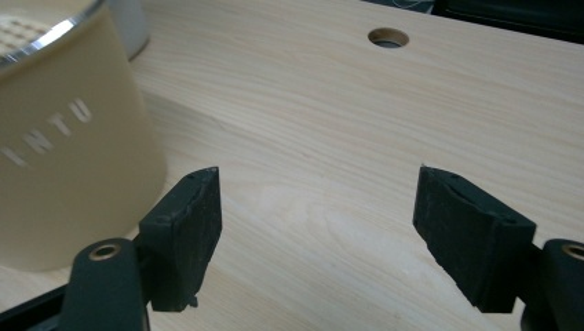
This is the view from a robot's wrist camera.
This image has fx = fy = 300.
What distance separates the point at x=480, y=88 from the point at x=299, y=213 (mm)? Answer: 231 mm.
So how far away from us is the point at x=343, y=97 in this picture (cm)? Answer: 29.5 cm.
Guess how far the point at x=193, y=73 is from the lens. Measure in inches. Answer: 12.9 in.
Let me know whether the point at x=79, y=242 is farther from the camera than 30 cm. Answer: No.
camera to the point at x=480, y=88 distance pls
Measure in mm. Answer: 300 mm.
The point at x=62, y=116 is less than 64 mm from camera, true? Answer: No.
